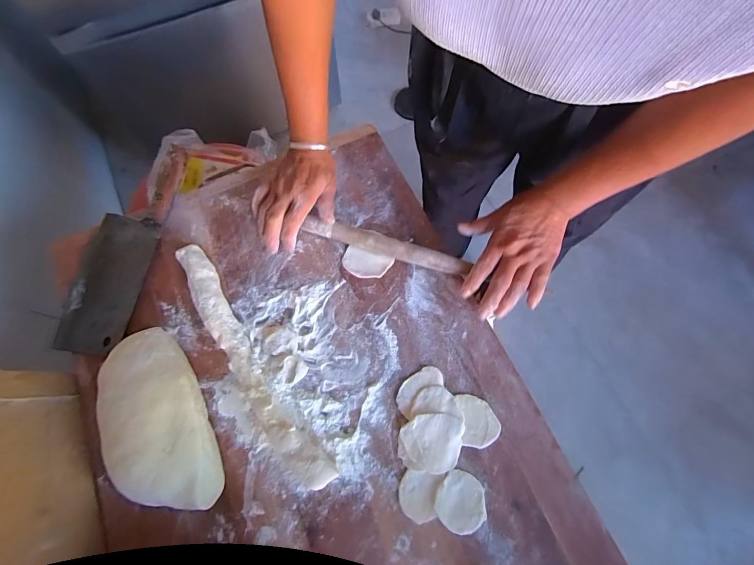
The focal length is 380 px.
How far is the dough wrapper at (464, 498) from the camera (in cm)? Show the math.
Opposite edges: (460, 469), (460, 535)
Physical span: about 7.1 cm
Apparent span = 535 - 469 = 66 px
Distance = focal length * physical span / apparent span = 380 * 7.1 / 66 = 40.9 cm
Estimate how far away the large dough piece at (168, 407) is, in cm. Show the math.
Opposite edges: (137, 331), (193, 510)
Physical span: about 20.8 cm
Apparent span = sqrt((193 - 137)^2 + (510 - 331)^2) = 188 px
Distance = focal length * physical span / apparent span = 380 * 20.8 / 188 = 42.0 cm
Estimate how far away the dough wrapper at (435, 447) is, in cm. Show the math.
Opposite edges: (397, 443), (462, 443)
Physical span: about 7.2 cm
Apparent span = 462 - 397 = 65 px
Distance = focal length * physical span / apparent span = 380 * 7.2 / 65 = 42.1 cm
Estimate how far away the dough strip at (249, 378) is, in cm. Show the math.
Opposite edges: (176, 250), (323, 488)
Physical span: about 33.3 cm
Apparent span = sqrt((323 - 176)^2 + (488 - 250)^2) = 280 px
Distance = focal length * physical span / apparent span = 380 * 33.3 / 280 = 45.2 cm
